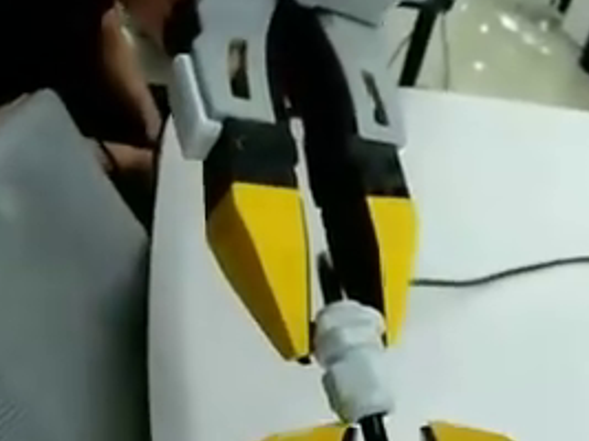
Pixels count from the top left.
The range from the camera to point (279,179) is 132 millimetres.
Of the pair point (248,104) and point (25,393), the one farther out is point (25,393).
The camera's distance to point (501,428) comes out to 312 millimetres.
The photo places point (583,95) at a depth of 2756 millimetres.
Seen from the camera, point (9,433) lies at a depth of 218 millimetres.
Point (20,303) appears at a camera distance of 258 millimetres.
The actual distance between point (20,303) and point (583,95) is close to 3450 millimetres.
